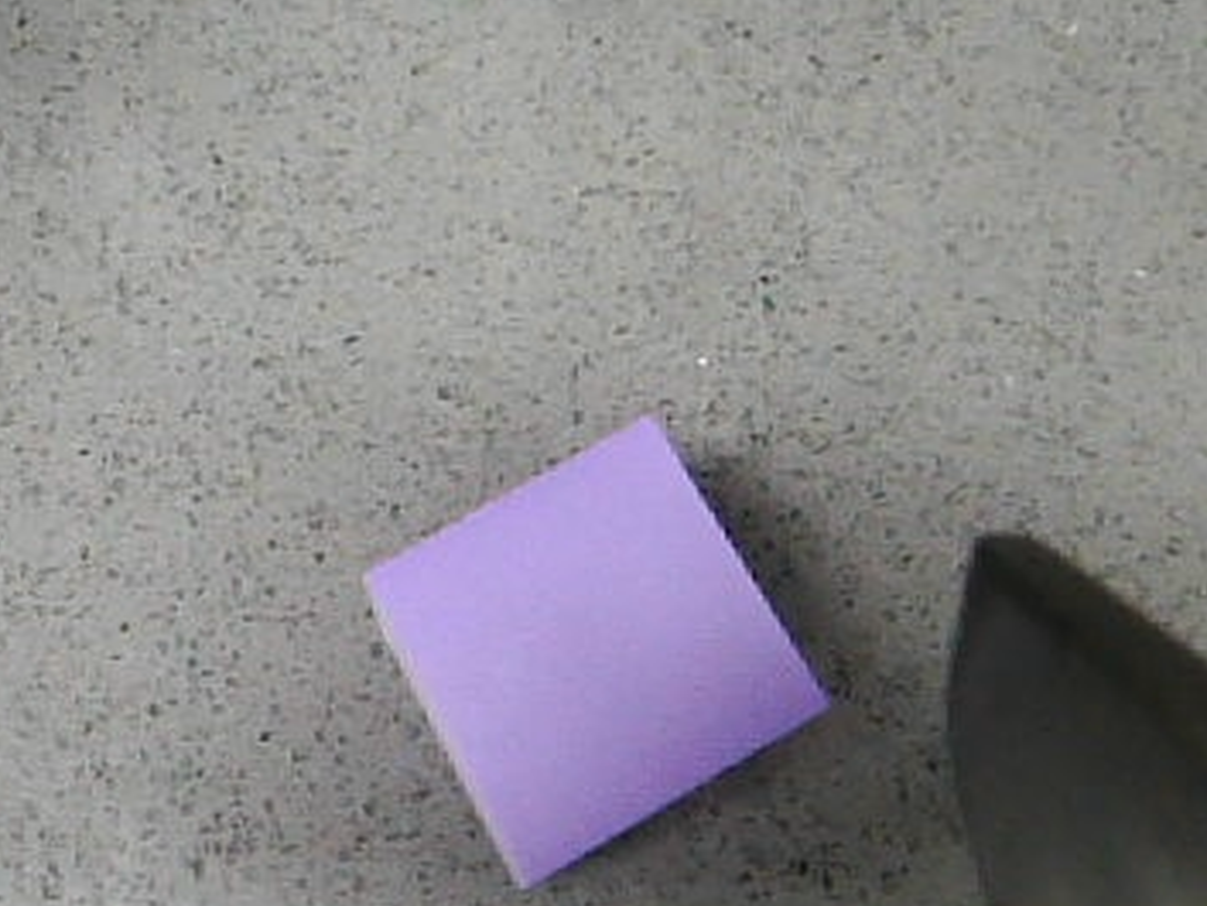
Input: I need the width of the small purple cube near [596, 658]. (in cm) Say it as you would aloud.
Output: six centimetres
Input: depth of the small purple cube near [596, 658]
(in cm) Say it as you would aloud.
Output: twenty-nine centimetres
